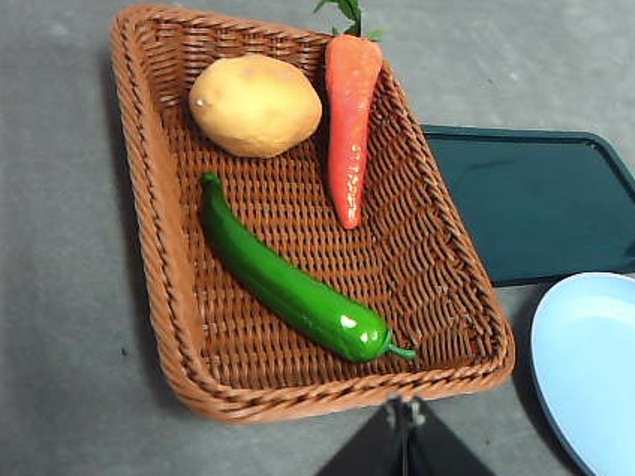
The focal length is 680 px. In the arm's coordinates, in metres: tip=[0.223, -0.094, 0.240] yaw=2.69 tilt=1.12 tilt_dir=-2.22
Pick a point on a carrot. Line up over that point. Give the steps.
Carrot: at (352, 57)
Where the gripper would land: below the image
Error right in the image ≈ 0.018 m
Error up in the image ≈ 0.362 m
Image right, in the arm's axes = (cos(yaw), sin(yaw)) = (cos(2.69), sin(2.69)) = (-0.900, 0.436)
Image up, in the arm's axes = (-sin(yaw), cos(yaw)) = (-0.436, -0.900)
Move = error right × image right + error up × image up = 0.018 × (-0.900, 0.436) + 0.362 × (-0.436, -0.900) = (-0.174, -0.318) m
New position = tip + move = (0.223, -0.094) + (-0.174, -0.318) = (0.049, -0.412) m
Distance to move = √((-0.174)² + (-0.318)²) = 0.362 m
Already lined up (within 0.02 m)? 0.362 ≥ 0.02, so no
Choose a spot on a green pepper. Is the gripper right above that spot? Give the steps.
Green pepper: at (342, 325)
Where the gripper would land: below the image
Error right in the image ≈ 0.034 m
Error up in the image ≈ 0.161 m
Image right, in the arm's axes = (cos(yaw), sin(yaw)) = (cos(2.69), sin(2.69)) = (-0.900, 0.436)
Image up, in the arm's axes = (-sin(yaw), cos(yaw)) = (-0.436, -0.900)
Move = error right × image right + error up × image up = 0.034 × (-0.900, 0.436) + 0.161 × (-0.436, -0.900) = (-0.101, -0.130) m
New position = tip + move = (0.223, -0.094) + (-0.101, -0.130) = (0.122, -0.224) m
Distance to move = √((-0.101)² + (-0.130)²) = 0.165 m
Lined up (within 0.02 m)? 0.165 ≥ 0.02, so no
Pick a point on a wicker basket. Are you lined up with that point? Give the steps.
Wicker basket: at (235, 362)
Where the gripper would land: below the image
Error right in the image ≈ -0.016 m
Error up in the image ≈ 0.145 m
Image right, in the arm's axes = (cos(yaw), sin(yaw)) = (cos(2.69), sin(2.69)) = (-0.900, 0.436)
Image up, in the arm's axes = (-sin(yaw), cos(yaw)) = (-0.436, -0.900)
Move = error right × image right + error up × image up = -0.016 × (-0.900, 0.436) + 0.145 × (-0.436, -0.900) = (-0.049, -0.137) m
New position = tip + move = (0.223, -0.094) + (-0.049, -0.137) = (0.174, -0.231) m
Distance to move = √((-0.049)² + (-0.137)²) = 0.145 m
Lined up (within 0.02 m)? 0.145 ≥ 0.02, so no
